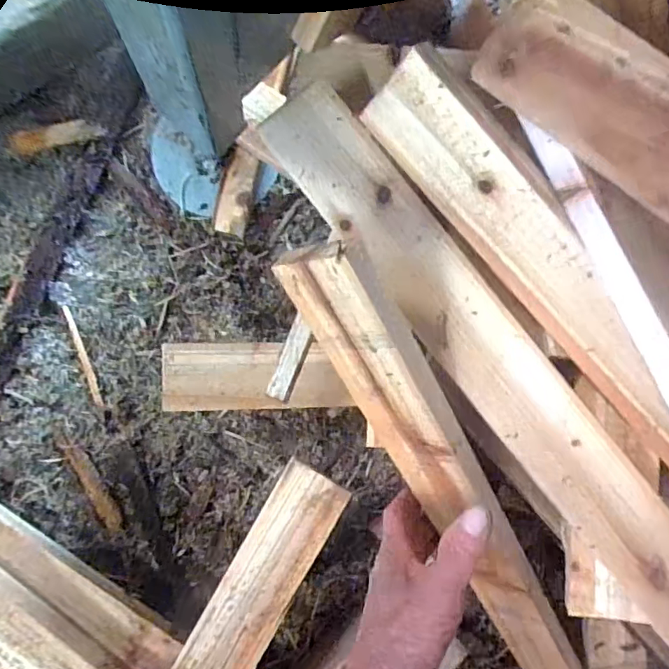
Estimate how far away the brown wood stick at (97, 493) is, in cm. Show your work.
Opposite edges: (69, 445), (119, 530)
Actual size ~ 8.9 cm
Apparent size = sqrt((119 - 69)**2 + (530 - 445)**2) = 99 px
Focal length ~ 530 px
Depth = focal length * actual size / apparent size = 530 * 8.9 / 99 = 47.6 cm
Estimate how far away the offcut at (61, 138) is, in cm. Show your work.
Opposite edges: (7, 149), (105, 129)
Actual size ~ 8.6 cm
Apparent size = sqrt((105 - 7)**2 + (149 - 129)**2) = 100 px
Depth = focal length * actual size / apparent size = 530 * 8.6 / 100 = 45.6 cm
